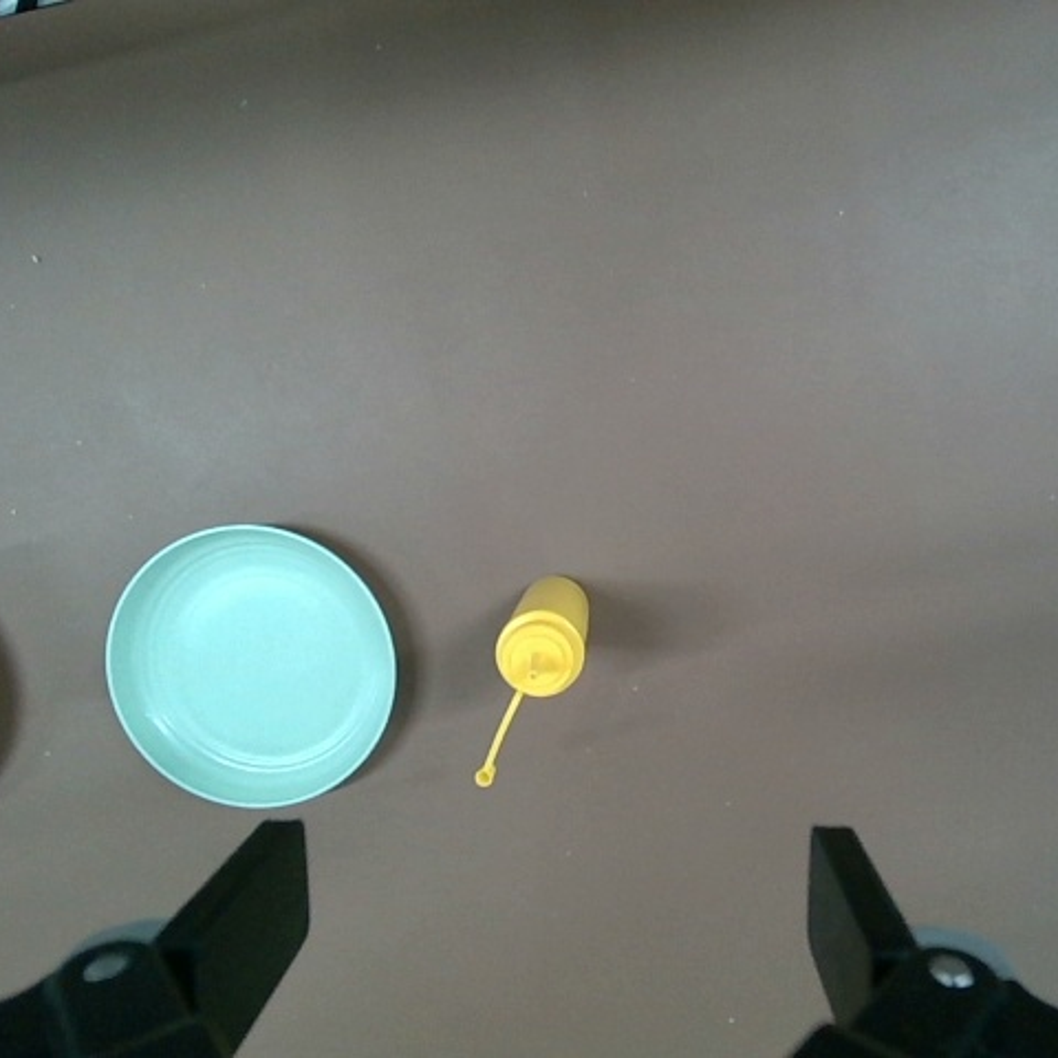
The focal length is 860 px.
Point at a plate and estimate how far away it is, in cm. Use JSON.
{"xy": [252, 655], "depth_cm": 59.7}
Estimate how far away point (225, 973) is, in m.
0.119
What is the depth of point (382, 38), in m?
0.559
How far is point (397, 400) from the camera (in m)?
0.585
